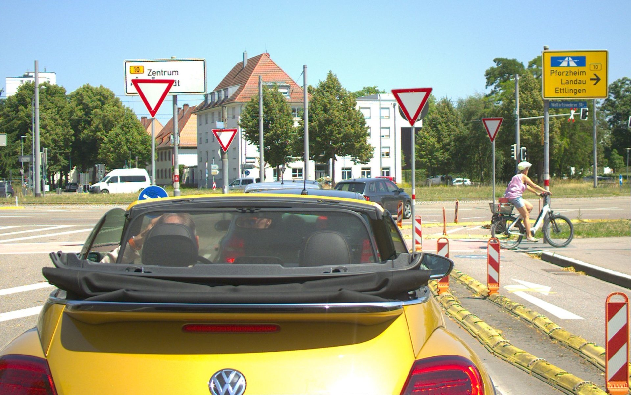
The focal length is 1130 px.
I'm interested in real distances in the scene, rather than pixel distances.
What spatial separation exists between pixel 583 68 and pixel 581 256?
6448mm

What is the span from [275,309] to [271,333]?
26 centimetres

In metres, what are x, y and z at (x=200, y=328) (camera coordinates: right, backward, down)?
(-0.35, -3.47, 0.41)

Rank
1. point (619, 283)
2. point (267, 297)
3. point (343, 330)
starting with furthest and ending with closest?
point (619, 283) → point (267, 297) → point (343, 330)

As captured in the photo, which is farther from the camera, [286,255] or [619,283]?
[619,283]

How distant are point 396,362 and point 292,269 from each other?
123 centimetres

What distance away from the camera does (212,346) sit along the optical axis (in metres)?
3.53

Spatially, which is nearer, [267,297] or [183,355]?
[183,355]

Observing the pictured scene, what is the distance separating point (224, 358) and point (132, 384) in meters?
0.28

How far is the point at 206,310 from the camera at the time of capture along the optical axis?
3.58 metres

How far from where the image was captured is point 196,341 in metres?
3.46

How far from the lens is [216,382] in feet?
11.0

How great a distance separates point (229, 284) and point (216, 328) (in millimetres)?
458

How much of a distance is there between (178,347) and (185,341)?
28 millimetres

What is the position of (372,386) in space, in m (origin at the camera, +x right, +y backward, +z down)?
(0.18, -3.43, 0.58)

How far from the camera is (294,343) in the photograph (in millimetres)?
3477

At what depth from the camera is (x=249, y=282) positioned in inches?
179

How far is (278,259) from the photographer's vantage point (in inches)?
182

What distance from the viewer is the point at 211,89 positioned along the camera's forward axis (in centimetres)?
2556

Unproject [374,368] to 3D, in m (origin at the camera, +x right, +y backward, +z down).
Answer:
(0.19, -3.47, 0.53)

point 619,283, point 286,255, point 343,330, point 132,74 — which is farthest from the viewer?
point 132,74

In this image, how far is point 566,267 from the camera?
65.6 feet

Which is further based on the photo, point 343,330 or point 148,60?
point 148,60
